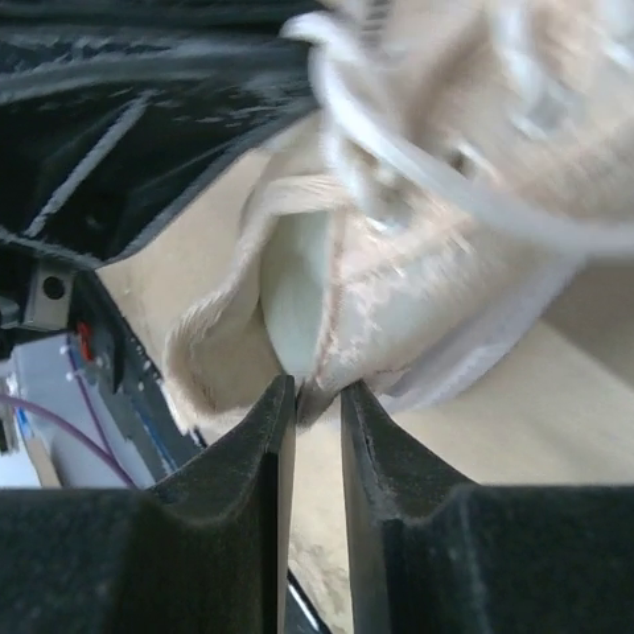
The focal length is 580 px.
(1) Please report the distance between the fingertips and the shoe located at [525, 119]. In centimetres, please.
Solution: 8.0
